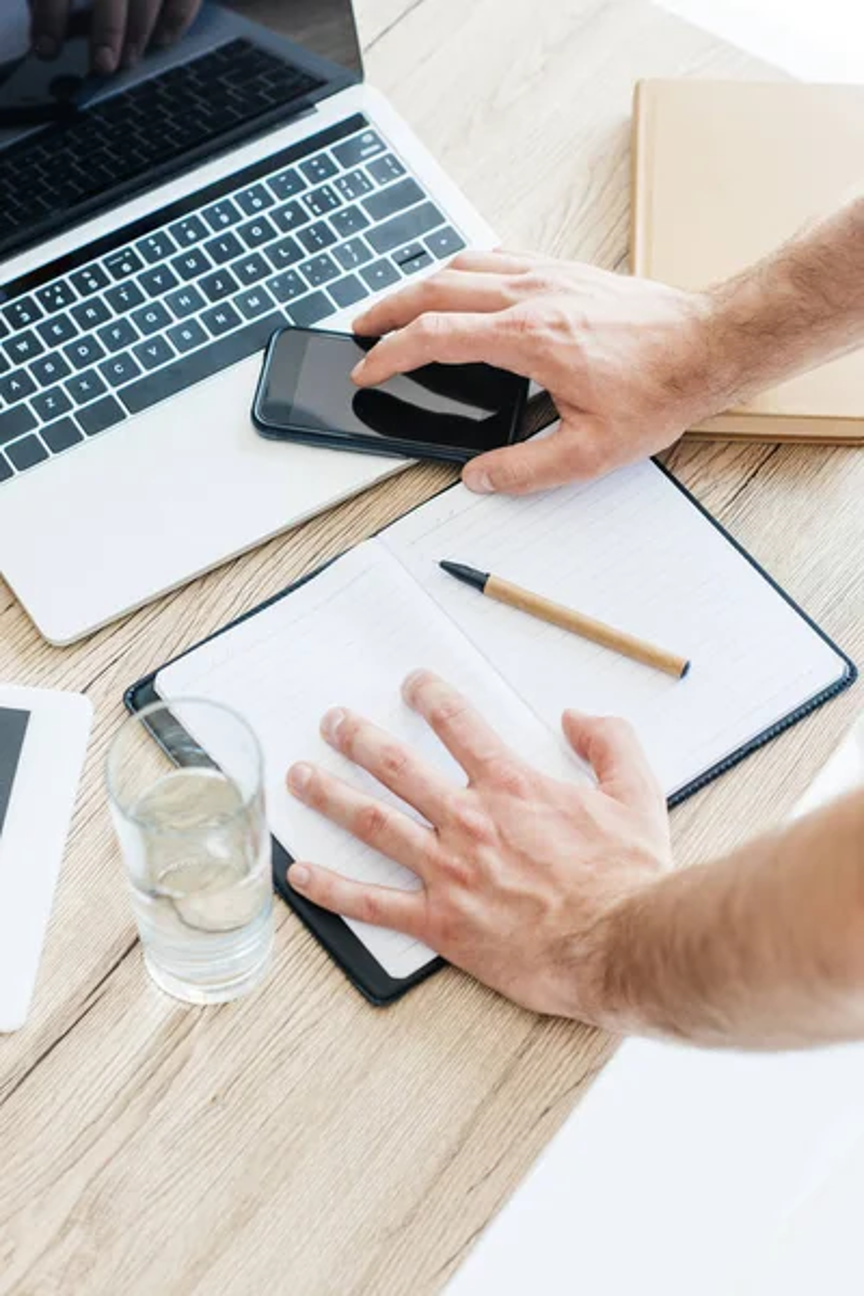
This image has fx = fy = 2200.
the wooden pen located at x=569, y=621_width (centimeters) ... 1.0
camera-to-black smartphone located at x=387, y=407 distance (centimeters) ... 113.4
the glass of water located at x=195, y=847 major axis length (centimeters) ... 13.6
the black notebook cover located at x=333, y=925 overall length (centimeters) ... 27.5
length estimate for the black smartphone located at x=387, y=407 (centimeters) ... 13.6
